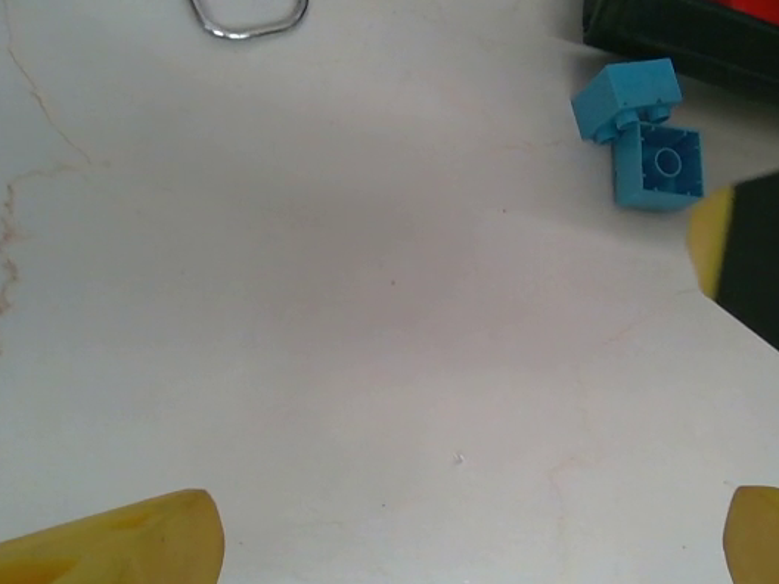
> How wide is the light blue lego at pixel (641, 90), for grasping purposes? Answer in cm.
Best guess: 2.5 centimetres.
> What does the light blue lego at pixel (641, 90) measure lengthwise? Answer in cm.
4.4 centimetres or so.
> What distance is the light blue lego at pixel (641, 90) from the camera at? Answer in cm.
About 23.5 centimetres from the camera.
